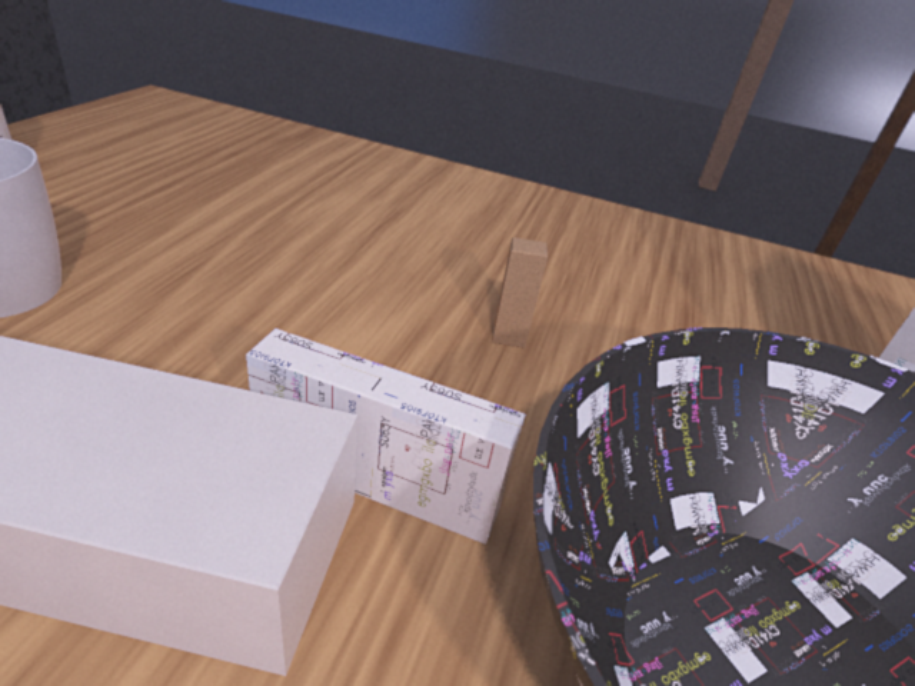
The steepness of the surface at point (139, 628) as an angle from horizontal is 90 deg.
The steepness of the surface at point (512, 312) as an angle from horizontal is 90 deg.
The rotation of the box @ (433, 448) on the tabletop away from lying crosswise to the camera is 20 deg.
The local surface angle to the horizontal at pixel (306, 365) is 1 deg.
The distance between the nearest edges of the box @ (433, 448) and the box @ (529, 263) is 12.4 cm.
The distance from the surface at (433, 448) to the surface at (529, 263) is 14.9 cm.
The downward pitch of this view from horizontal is 37 deg.
